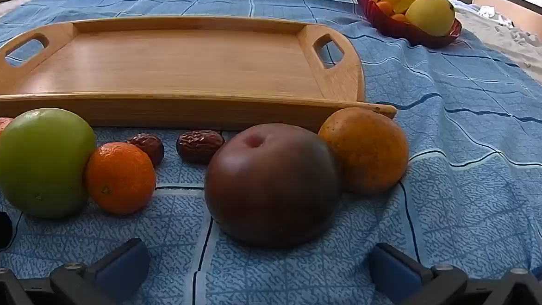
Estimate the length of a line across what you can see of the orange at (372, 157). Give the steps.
Physical size: about 4.9 cm
Opposite edges: (348, 107), (387, 189)
Apparent size = sqrt((387 - 348)^2 + (189 - 107)^2) = 91 px
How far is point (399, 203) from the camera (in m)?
0.17
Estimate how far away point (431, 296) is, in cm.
7.0
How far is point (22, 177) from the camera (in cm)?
13.7
